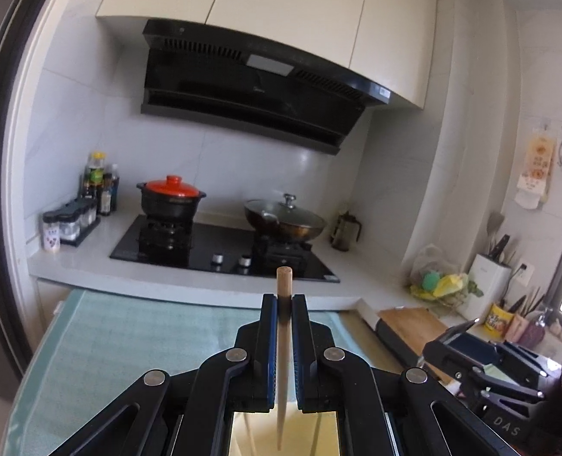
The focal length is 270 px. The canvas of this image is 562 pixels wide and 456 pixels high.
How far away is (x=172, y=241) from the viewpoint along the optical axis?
82.4cm

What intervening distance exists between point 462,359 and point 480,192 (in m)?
0.96

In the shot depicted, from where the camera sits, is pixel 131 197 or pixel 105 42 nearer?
pixel 105 42

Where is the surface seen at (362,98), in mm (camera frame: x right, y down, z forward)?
(314, -504, 914)

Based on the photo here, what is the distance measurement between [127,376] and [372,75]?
111.1cm

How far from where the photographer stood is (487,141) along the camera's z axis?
77.0 centimetres

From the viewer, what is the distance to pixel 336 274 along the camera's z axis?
0.96m

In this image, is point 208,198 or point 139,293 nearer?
point 139,293

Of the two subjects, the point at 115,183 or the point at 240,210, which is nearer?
the point at 115,183

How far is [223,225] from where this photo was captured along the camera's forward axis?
1174 mm

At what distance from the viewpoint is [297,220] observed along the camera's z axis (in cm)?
90.5

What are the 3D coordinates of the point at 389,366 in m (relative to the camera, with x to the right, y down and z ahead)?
(0.287, 0.363, 0.591)

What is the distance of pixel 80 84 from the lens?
58.7cm

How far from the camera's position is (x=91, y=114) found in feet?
2.50

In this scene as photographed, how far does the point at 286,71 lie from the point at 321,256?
751 mm

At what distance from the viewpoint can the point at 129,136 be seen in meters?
0.96

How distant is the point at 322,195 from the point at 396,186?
39.5cm
